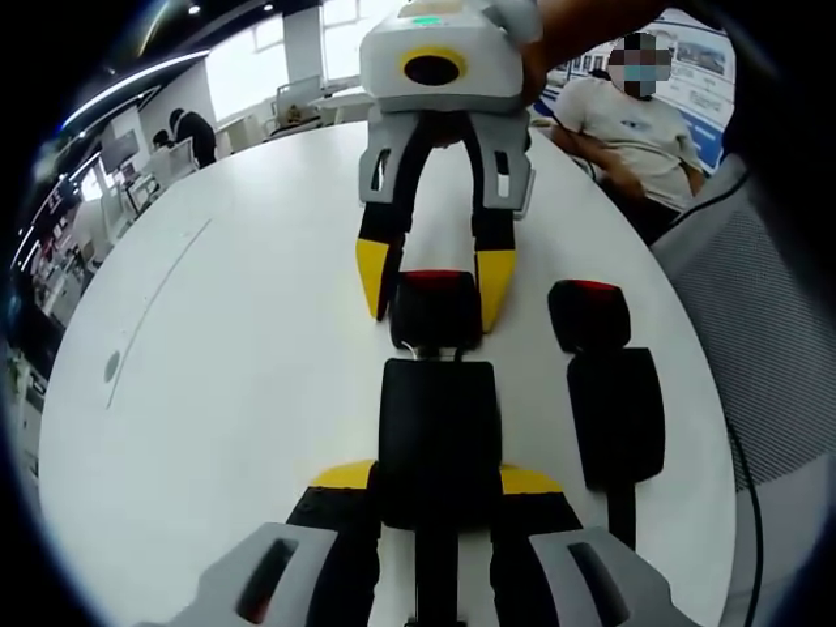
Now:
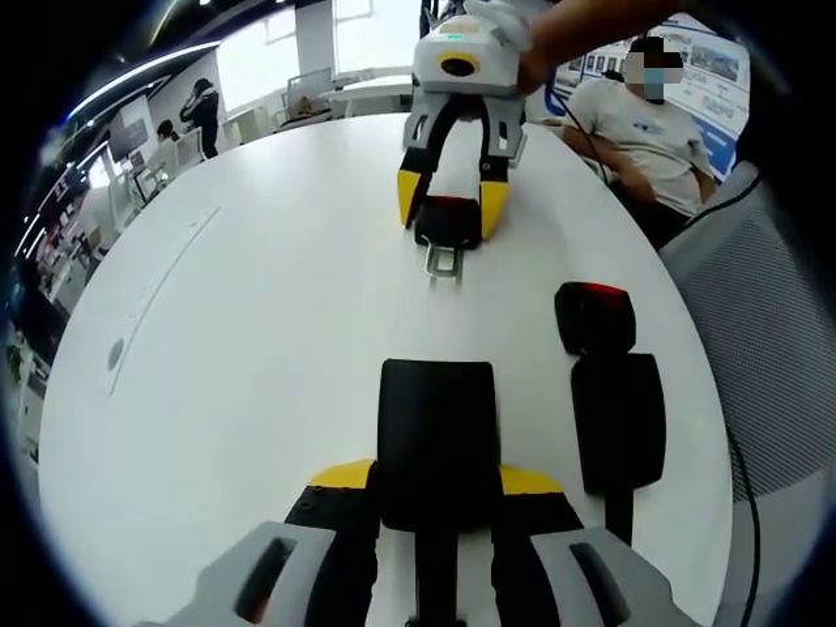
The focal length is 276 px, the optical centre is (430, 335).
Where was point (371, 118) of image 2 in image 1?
[360, 124]
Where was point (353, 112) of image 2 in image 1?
[342, 119]
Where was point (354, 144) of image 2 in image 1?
[343, 152]
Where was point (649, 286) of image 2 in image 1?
[643, 284]
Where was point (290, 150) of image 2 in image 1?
[279, 159]
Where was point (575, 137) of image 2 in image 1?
[563, 137]
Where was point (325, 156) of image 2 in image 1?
[315, 163]
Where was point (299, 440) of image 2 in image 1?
[299, 448]
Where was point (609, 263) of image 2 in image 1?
[601, 260]
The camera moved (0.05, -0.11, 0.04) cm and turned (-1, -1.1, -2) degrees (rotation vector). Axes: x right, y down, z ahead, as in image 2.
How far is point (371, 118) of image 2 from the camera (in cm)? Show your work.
Match in image 1: (360, 124)
Lens distortion: too large to triangulate
Estimated depth ≈ 50.5 cm
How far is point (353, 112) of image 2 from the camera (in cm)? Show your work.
Match in image 1: (342, 119)
Lens distortion: too large to triangulate
Estimated depth ≈ 148.7 cm
